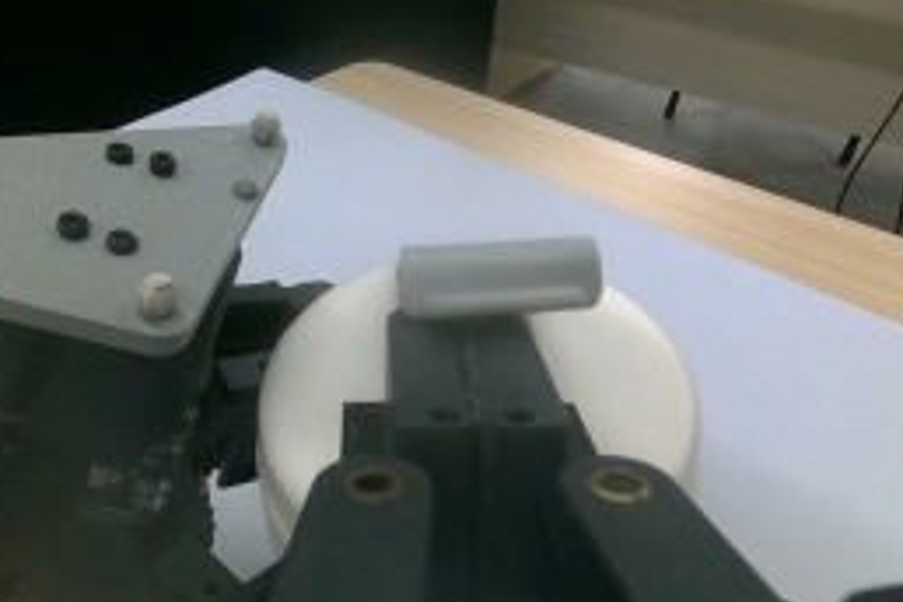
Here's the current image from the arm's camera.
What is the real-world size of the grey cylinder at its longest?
27 mm
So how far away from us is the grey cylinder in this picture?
99 mm
